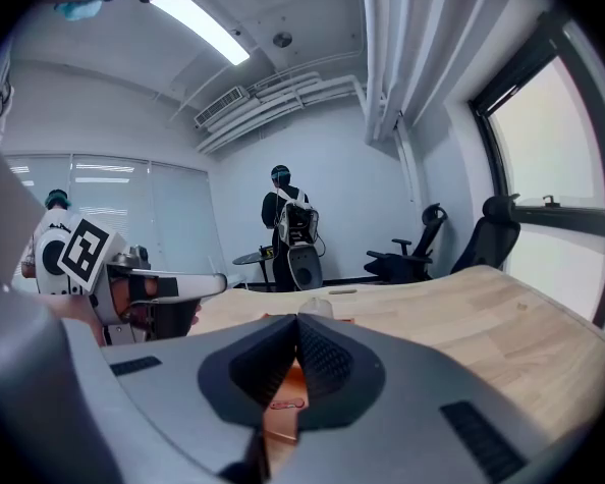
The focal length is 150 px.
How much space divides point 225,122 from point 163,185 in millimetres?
1329

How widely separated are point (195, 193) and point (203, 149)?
33.20 inches

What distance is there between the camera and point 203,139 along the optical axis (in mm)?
2250

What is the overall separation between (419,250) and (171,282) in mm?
1443

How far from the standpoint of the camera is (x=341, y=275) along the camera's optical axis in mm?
2183

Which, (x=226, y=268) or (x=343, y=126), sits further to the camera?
(x=226, y=268)

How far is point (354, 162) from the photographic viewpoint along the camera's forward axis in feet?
6.27

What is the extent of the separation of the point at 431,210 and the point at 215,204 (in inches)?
121.86

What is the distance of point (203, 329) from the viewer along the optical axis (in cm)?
47.5

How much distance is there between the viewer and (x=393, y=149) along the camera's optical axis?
5.671 feet

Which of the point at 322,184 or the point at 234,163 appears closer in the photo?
the point at 322,184

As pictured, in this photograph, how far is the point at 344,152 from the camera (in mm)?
1926

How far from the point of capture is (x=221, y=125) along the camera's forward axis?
73.47 inches

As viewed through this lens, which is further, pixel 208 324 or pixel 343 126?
pixel 343 126

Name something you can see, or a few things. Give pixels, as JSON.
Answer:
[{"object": "backpack", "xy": [291, 227]}]

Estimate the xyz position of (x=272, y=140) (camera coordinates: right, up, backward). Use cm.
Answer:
(-47.8, 165.5, -219.4)

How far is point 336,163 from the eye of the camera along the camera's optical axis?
198.2 cm

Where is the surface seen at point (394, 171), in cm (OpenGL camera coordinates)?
(122.8, 92.1, -177.3)
